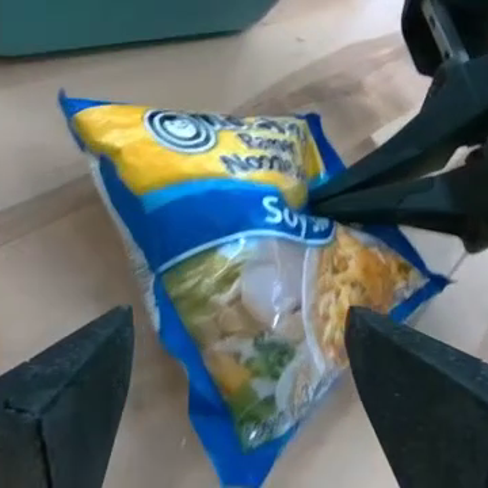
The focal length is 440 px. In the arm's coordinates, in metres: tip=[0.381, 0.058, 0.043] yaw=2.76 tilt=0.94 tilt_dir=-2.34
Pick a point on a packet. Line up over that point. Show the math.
Packet: at (237, 258)
Going straight down, the gripper lands at: (203, 346)
Gap right in the picture: about 0.006 m
Gap up in the picture: about 0.025 m
Picture right, in the arm's axes = (cos(yaw), sin(yaw)) = (cos(2.76), sin(2.76)) = (-0.928, 0.372)
Picture up, in the arm's axes = (-sin(yaw), cos(yaw)) = (-0.372, -0.928)
Move = gap right * picture right + gap up * picture up = 0.006 * (-0.928, 0.372) + 0.025 * (-0.372, -0.928) = (-0.015, -0.021) m
Target = tip + move = (0.381, 0.058) + (-0.015, -0.021) = (0.366, 0.037) m
Length of the move = sqrt((-0.015)^2 + (-0.021)^2) = 0.026 m
Already lined up (within 0.02 m)? 0.026 >= 0.02, so no
